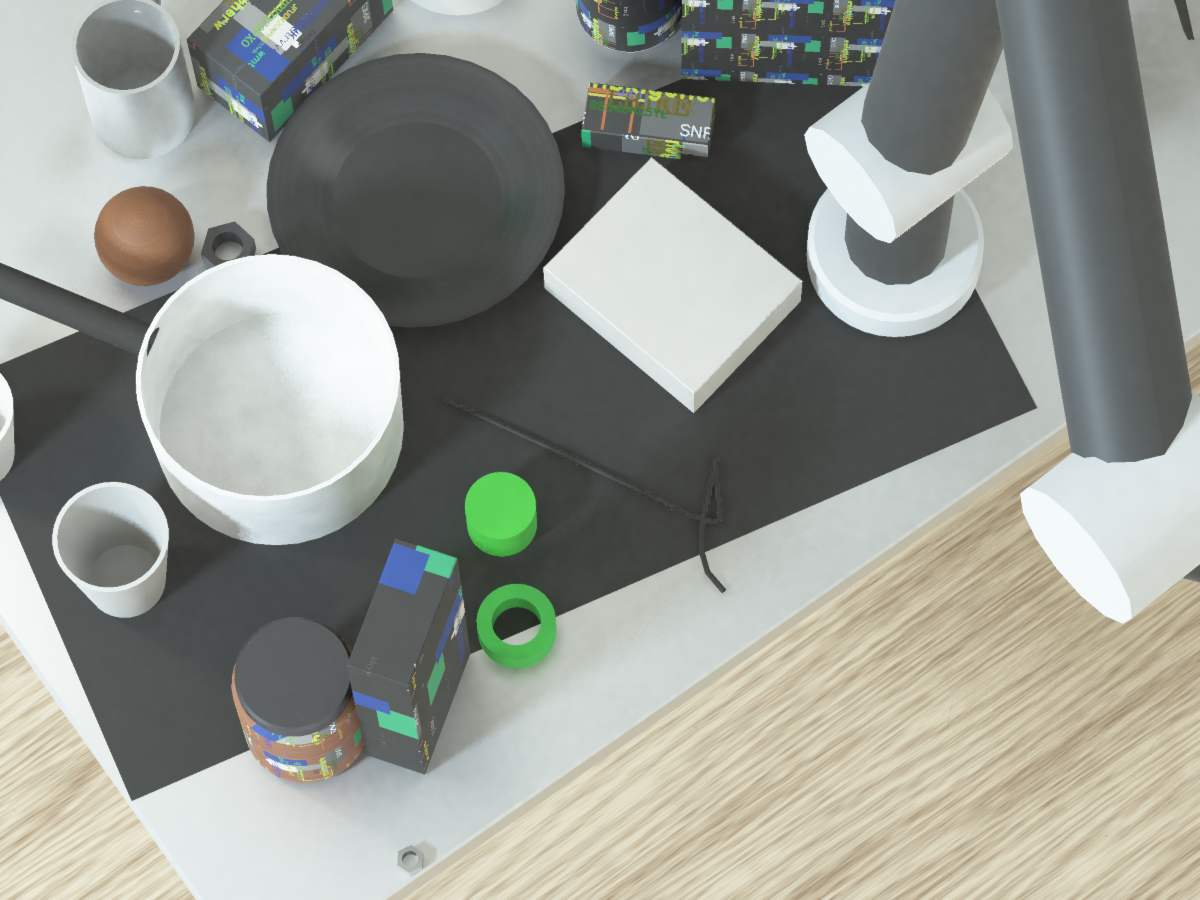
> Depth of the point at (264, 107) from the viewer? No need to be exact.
The point at (264, 107) has a depth from the camera of 295 cm.
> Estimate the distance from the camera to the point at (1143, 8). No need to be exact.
The estimated depth of the point at (1143, 8) from the camera is 303 cm.
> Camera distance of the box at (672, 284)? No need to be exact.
The depth of the box at (672, 284) is 292 cm.
